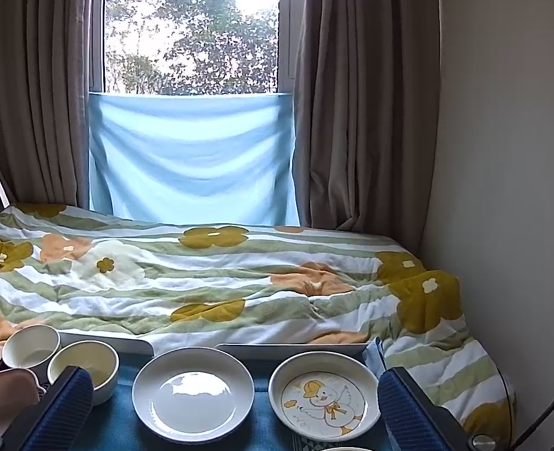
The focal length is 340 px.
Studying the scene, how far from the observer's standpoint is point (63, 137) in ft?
4.56

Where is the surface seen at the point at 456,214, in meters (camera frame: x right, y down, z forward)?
(0.824, -0.076, 1.394)

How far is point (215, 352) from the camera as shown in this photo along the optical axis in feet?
1.64

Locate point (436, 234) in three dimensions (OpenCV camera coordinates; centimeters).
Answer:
(80.0, 2.3, 156.0)

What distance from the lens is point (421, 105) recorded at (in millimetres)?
1488

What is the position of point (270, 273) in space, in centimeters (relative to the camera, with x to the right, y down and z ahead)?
(-2.0, 15.9, 111.7)

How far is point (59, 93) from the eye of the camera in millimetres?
1298

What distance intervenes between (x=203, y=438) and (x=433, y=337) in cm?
75.1

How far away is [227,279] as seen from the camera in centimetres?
107.4

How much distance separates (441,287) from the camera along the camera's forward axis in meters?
0.92

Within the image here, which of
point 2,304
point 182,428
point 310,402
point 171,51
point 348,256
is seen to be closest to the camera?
point 182,428

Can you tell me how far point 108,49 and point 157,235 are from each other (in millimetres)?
1086

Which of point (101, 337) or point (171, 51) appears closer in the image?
point (101, 337)

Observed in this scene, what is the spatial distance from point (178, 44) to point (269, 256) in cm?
119.2

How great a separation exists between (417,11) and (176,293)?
5.329 ft

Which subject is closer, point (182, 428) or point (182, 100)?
point (182, 428)

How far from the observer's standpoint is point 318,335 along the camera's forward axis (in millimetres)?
865

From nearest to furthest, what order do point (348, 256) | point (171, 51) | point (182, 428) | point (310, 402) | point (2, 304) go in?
point (182, 428)
point (310, 402)
point (2, 304)
point (348, 256)
point (171, 51)

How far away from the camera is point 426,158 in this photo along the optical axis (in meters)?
1.59

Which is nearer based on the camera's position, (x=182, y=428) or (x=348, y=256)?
(x=182, y=428)

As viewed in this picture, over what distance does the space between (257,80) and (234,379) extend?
152.3 cm

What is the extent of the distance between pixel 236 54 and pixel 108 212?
1.08 m

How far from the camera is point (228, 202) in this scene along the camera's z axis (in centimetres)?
174.1
